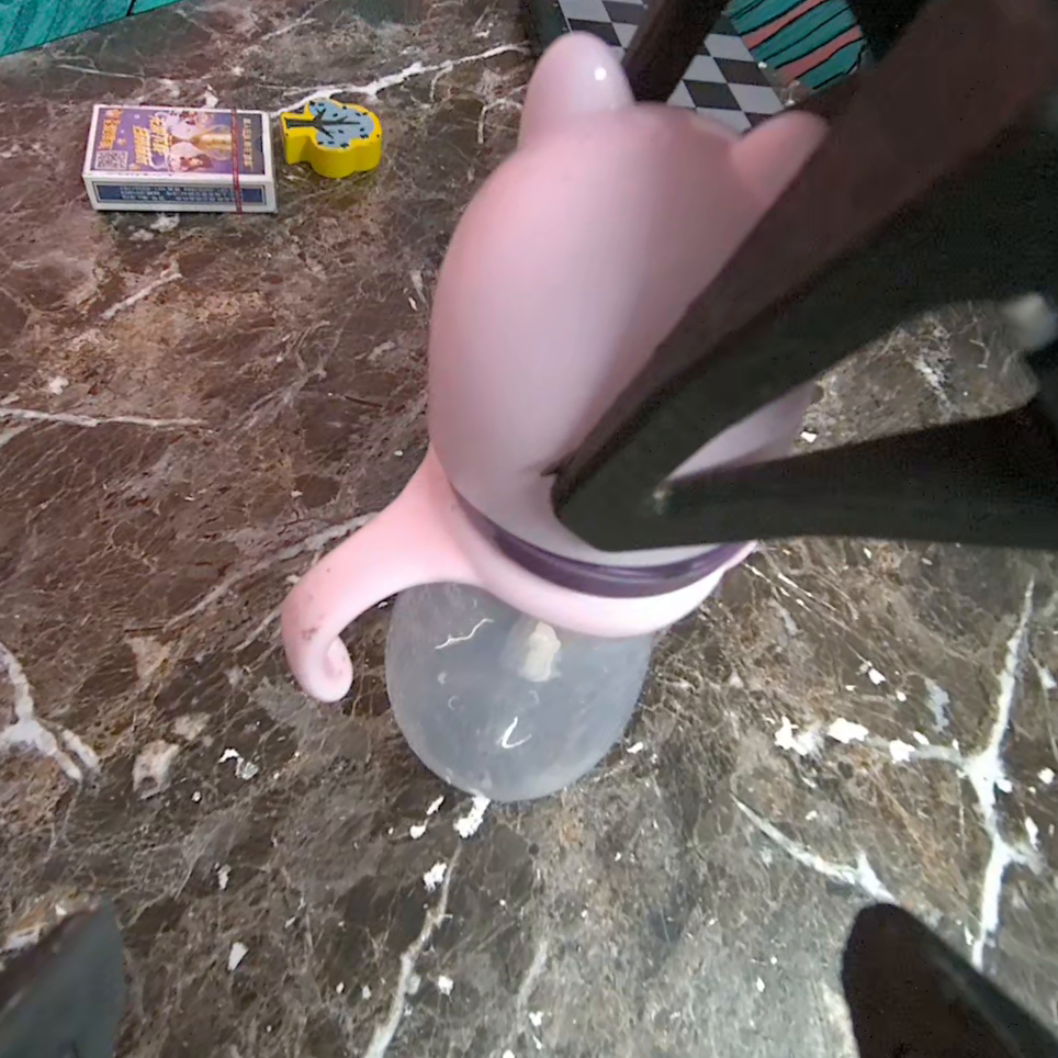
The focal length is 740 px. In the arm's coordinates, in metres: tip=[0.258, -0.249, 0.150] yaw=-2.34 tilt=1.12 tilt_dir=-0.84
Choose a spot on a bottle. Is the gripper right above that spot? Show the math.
Bottle: pixel (605, 222)
Where the gripper would land: (407, 1032)
Offset right in the image ≈ 0.012 m
Offset up in the image ≈ 0.077 m
Image right, in the arm's axes = (cos(yaw), sin(yaw)) = (cos(-2.34), sin(-2.34)) = (-0.696, -0.718)
Image up, in the arm's axes = (-sin(yaw), cos(yaw)) = (0.718, -0.696)
Move = offset right * image right + offset up * image up = 0.012 * (-0.696, -0.718) + 0.077 * (0.718, -0.696) = (0.047, -0.062) m
Target = tip + move = (0.258, -0.249) + (0.047, -0.062) = (0.305, -0.311) m
Distance to move = sqrt(0.047^2 + (-0.062)^2) = 0.078 m
Lined up (within 0.02 m)? 0.078 >= 0.02, so no
